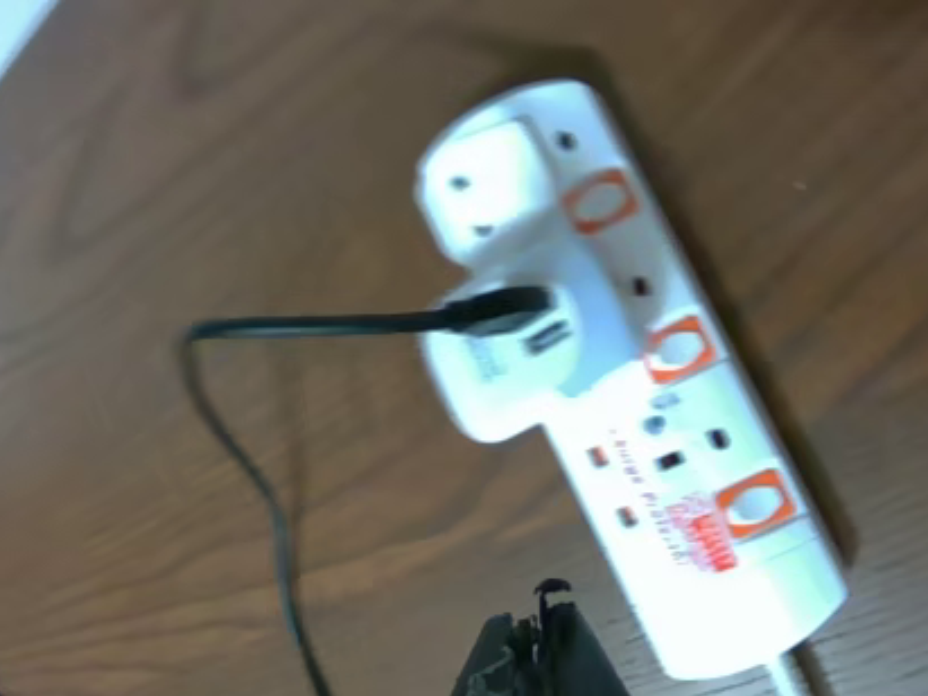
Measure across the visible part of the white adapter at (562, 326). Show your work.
Physical size ~ 20.5 cm
Opposite edges: (456, 123), (743, 669)
Apparent size = sqrt((743 - 456)**2 + (669 - 123)**2) = 617 px
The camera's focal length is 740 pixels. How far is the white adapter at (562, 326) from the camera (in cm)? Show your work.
Distance from the camera = focal length * physical size / apparent size = 740 * 20.5 / 617 = 24.6 cm
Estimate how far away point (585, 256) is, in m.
0.21
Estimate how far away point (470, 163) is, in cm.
25.2
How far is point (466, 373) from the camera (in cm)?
22.9
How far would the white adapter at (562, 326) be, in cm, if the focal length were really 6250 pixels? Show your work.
Distance from the camera = focal length * physical size / apparent size = 6250 * 20.5 / 617 = 207.7 cm
